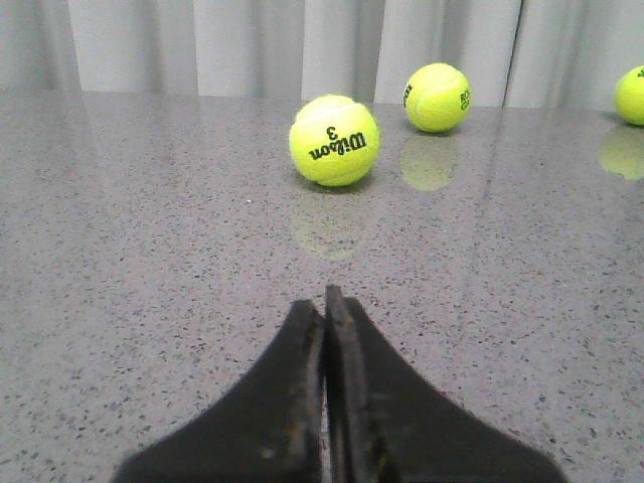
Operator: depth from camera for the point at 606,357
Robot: roughly 21.3 centimetres
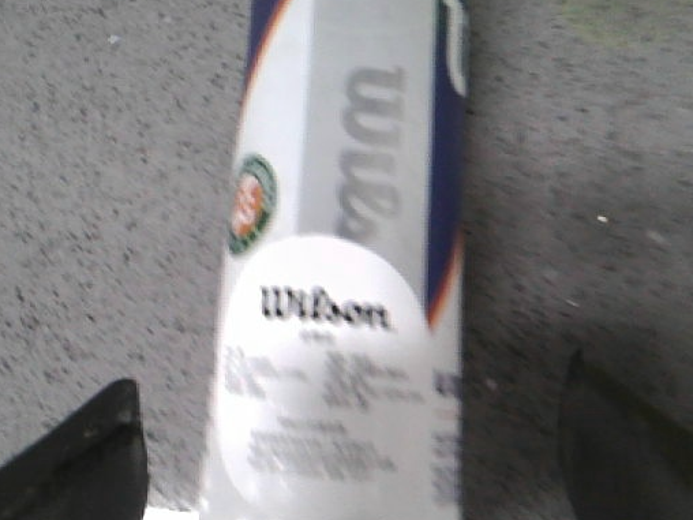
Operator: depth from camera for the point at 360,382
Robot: roughly 16.7 centimetres
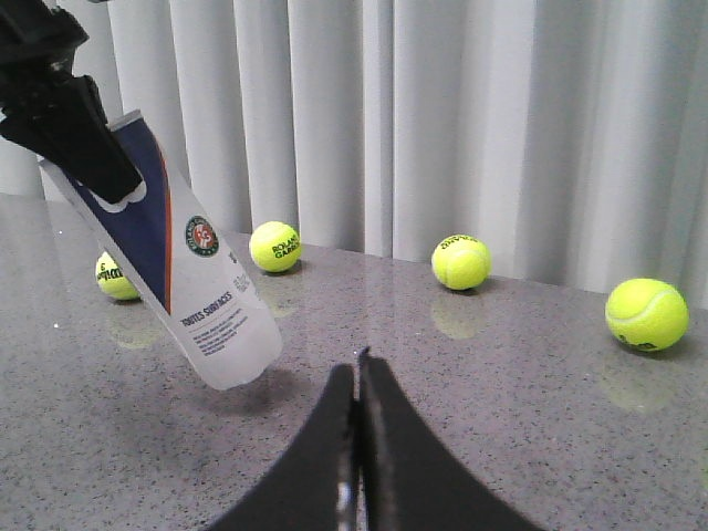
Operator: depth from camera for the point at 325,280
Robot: roughly 70.6 centimetres
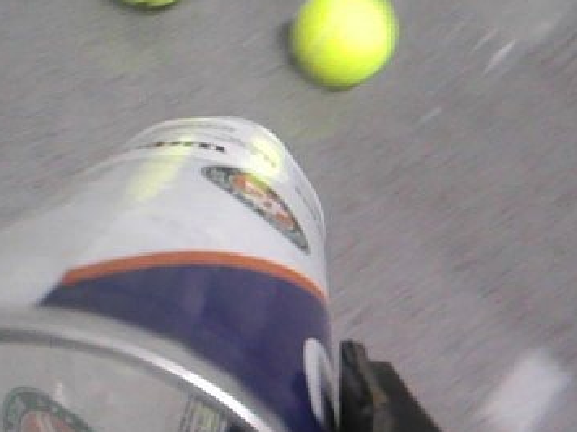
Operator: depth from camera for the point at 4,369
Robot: roughly 13.4 centimetres
